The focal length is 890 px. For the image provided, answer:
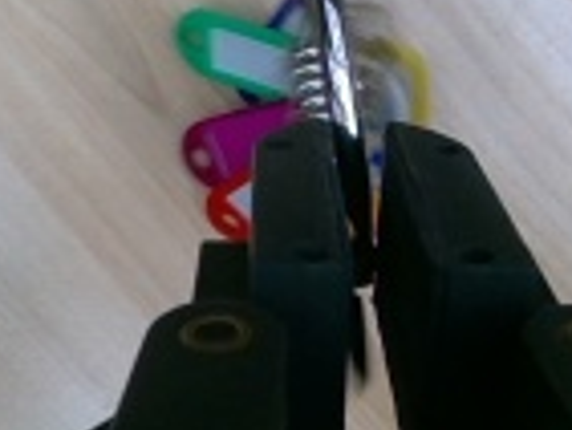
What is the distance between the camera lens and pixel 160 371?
2.72 inches

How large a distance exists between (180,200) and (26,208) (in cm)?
4.4

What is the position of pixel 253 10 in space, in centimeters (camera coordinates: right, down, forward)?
(-0.9, -5.9, 25.2)

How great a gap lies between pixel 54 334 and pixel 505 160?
148 mm

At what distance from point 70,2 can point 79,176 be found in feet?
0.163

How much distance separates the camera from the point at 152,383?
0.222 ft

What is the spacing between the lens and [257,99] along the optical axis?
25.5cm

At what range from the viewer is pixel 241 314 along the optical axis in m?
0.076

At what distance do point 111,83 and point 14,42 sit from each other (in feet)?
0.095

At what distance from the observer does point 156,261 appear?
264mm

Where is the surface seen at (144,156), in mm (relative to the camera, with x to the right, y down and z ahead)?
(-41, -17, 256)

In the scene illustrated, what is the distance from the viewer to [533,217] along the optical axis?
0.929ft

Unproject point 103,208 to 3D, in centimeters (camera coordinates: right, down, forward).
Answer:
(-5.3, -0.2, 25.8)

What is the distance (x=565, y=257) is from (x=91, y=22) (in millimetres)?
166

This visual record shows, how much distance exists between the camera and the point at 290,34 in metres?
0.249

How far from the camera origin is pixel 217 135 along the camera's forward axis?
24.8cm

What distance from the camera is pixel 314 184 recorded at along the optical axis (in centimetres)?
9.4
